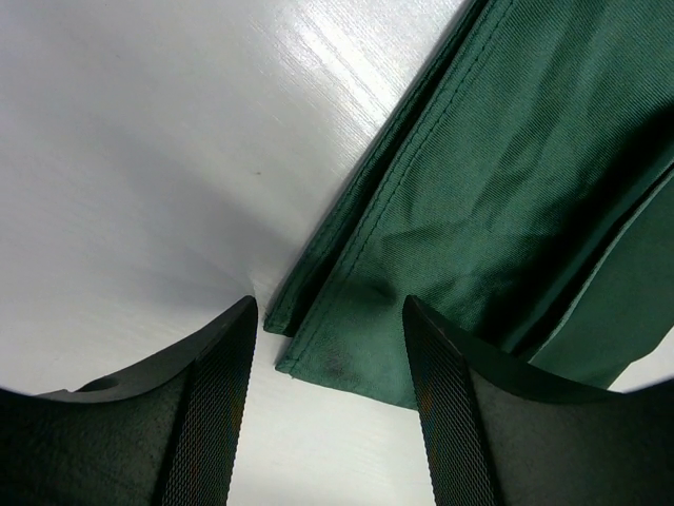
Q1. Between the spot at (276,460) and the spot at (469,474), what's closest to the camera?
Options: the spot at (276,460) | the spot at (469,474)
A1. the spot at (469,474)

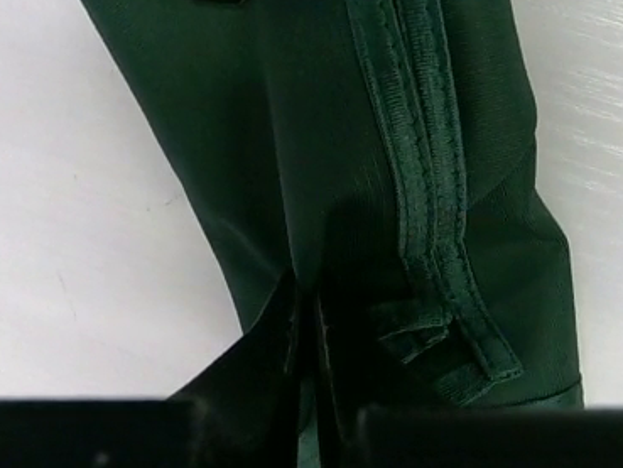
Q2. Between the spot at (345,357) and the spot at (124,144), what's closest to the camera?
Options: the spot at (124,144) | the spot at (345,357)
A2. the spot at (345,357)

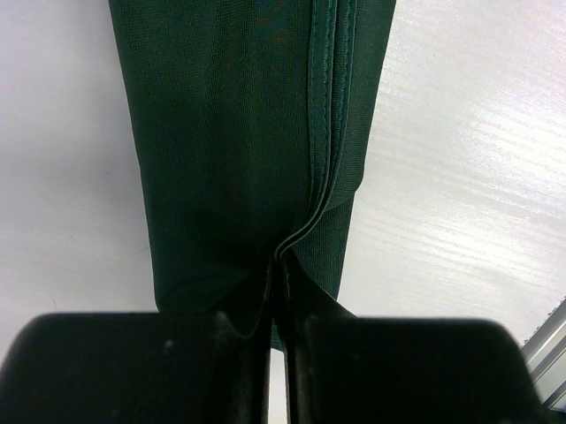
Q3. Between the spot at (323,100) and the spot at (546,126), what's closest to the camera?
Options: the spot at (546,126) | the spot at (323,100)
A3. the spot at (323,100)

